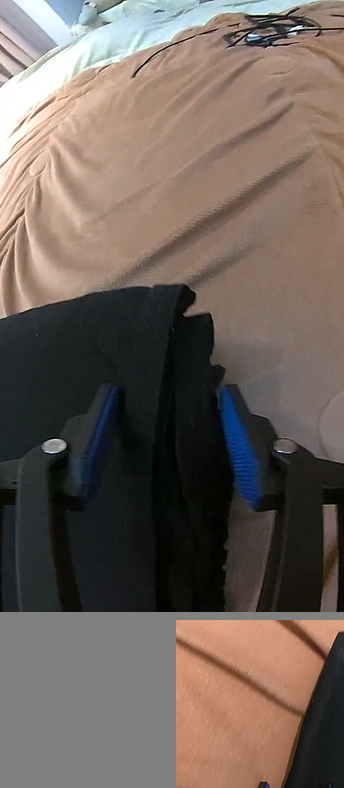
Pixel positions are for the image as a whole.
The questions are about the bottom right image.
**Question:** What depth does the camera see the orange bed cover @ (x=192, y=698) at (millimeters)?
**Answer:** 128

**Question:** Nearer to camera: the spot at (x=250, y=734), or the spot at (x=320, y=669)?
**Answer:** spot at (x=250, y=734)

**Question:** From the camera, how far is the spot at (x=218, y=770) (millimeters)?
**Answer:** 114

